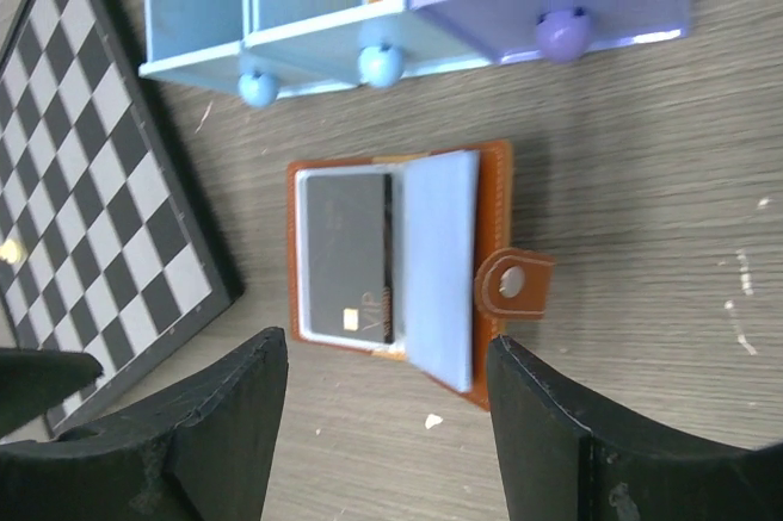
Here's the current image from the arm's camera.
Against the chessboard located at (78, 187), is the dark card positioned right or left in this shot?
right

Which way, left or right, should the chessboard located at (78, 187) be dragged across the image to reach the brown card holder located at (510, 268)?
right

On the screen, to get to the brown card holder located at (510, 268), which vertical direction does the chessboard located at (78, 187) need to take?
down

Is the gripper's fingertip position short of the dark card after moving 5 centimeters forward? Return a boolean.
true

